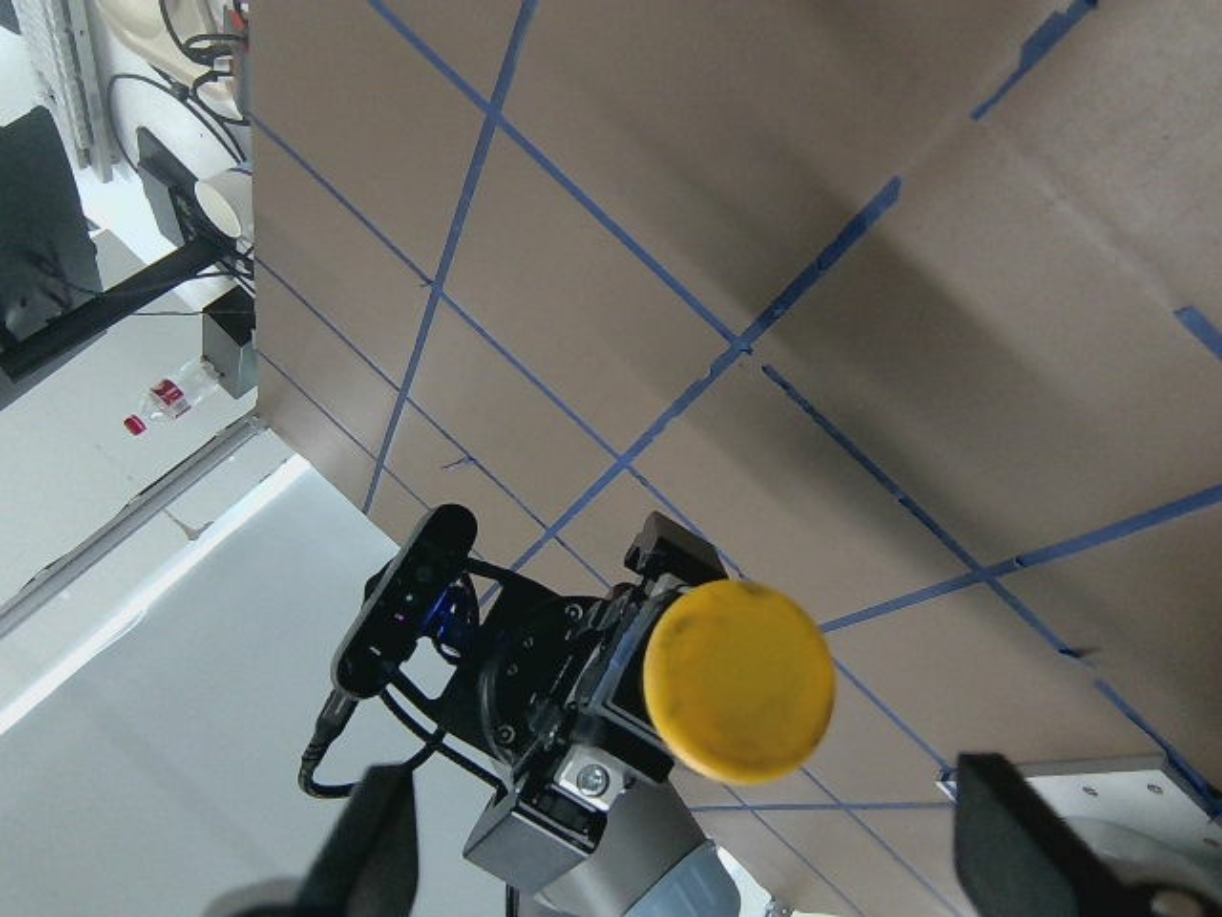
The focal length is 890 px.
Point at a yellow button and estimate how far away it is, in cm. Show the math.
Pixel: (739, 673)
Endpoints: (738, 581), (738, 782)
Size in pixels = 782 - 581 = 201 px
Real size ~ 4.1 cm
Distance from the camera = focal length * real size / size in pixels = 890 * 4.1 / 201 = 18.2 cm
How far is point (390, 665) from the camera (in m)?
0.339
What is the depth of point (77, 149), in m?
1.278
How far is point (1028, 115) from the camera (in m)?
0.407
